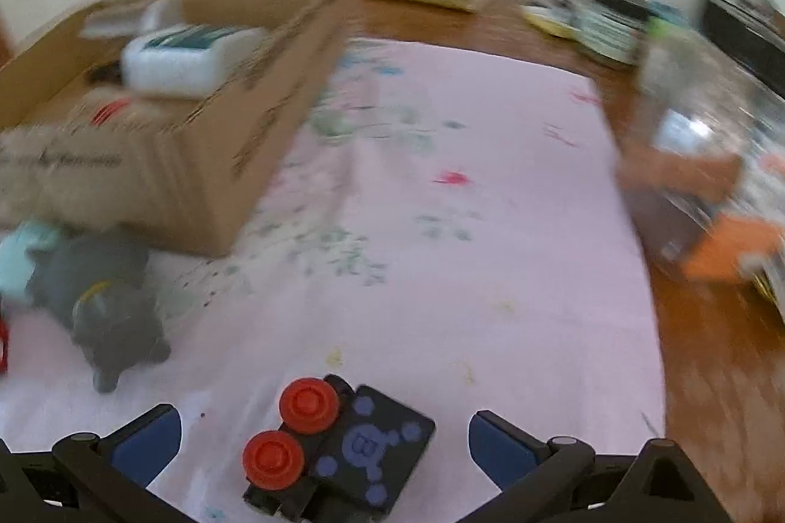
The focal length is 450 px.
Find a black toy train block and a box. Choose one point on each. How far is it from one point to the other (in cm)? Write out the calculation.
Black toy train block: at (336, 466), depth: about 12.9 cm
Box: at (29, 146), depth: about 16.4 cm
Difference in the image plane: about 18.7 cm
Depth difference = 16.4 - 12.9 = 3.5 cm
Straight-line distance = sqrt(difference in the image plane^2 + depth difference^2) = sqrt(18.7^2 + 3.5^2) = 19.0 cm
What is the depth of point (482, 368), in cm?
17.0
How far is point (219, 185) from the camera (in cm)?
18.0
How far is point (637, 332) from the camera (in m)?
0.17
